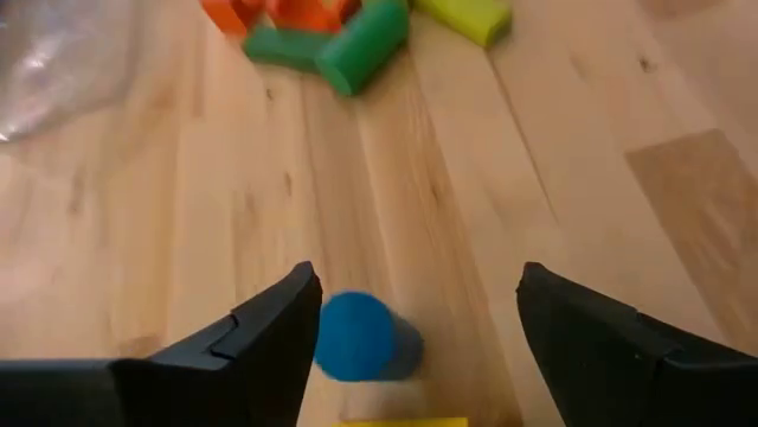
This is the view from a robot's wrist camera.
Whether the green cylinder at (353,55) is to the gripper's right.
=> Nope.
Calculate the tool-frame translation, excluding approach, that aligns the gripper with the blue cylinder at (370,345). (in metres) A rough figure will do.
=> Left by 0.01 m, down by 0.03 m.
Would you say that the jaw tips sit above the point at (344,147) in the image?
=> Nope.
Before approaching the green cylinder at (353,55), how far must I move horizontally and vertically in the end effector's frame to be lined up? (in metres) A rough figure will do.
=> Left by 0.03 m, up by 0.07 m.
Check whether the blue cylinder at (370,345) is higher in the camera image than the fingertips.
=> Nope.
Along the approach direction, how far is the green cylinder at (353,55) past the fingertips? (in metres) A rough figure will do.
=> Approximately 0.15 m.
